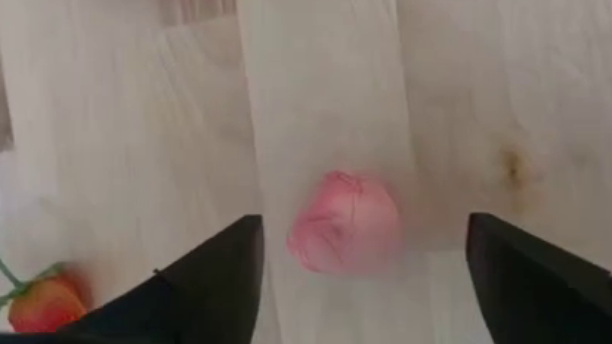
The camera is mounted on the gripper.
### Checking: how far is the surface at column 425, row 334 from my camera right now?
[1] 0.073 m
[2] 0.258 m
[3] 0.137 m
3

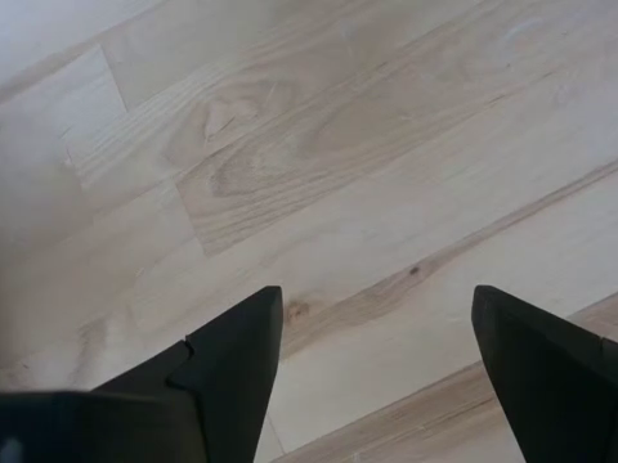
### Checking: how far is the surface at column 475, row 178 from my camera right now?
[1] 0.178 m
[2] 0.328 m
1

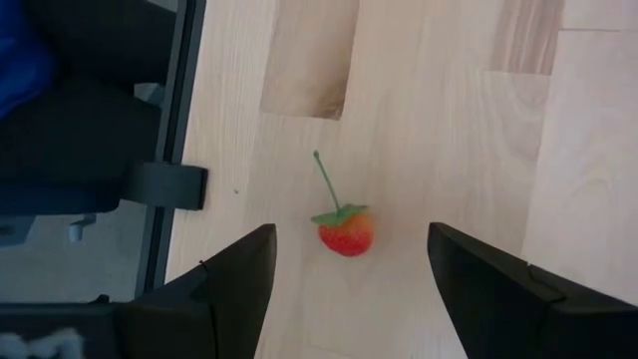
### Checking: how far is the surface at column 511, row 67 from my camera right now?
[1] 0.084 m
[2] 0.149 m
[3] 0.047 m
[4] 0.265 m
2

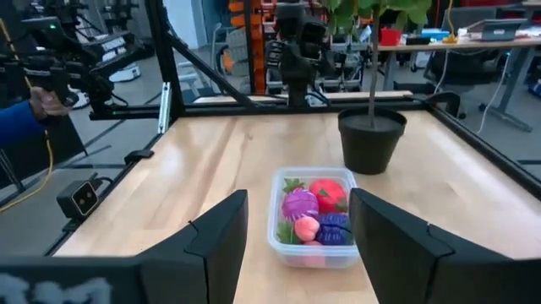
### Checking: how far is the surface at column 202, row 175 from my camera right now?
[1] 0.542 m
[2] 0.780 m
1

